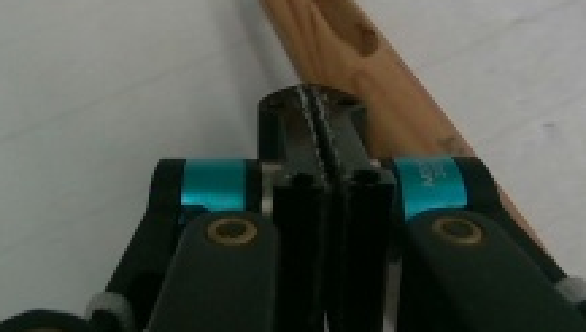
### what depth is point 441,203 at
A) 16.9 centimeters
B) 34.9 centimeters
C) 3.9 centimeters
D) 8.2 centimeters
D)

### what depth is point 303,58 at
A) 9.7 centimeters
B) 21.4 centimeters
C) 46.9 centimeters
A)

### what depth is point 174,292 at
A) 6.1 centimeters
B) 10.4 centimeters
A)

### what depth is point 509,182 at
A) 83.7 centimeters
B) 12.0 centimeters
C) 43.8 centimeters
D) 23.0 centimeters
B)

